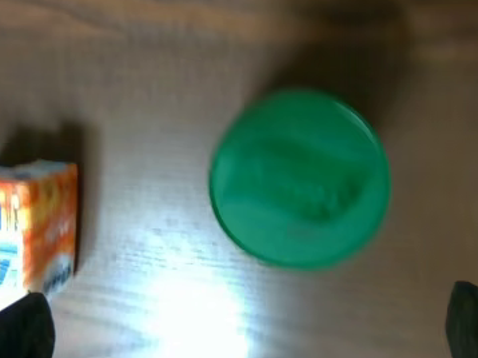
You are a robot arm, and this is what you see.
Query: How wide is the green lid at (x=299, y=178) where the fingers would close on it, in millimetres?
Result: 64 millimetres
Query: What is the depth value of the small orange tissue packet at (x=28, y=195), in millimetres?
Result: 206 millimetres
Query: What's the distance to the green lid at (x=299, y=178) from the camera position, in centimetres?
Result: 15 centimetres
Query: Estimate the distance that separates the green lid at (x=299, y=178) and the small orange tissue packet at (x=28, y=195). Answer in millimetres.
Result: 133 millimetres
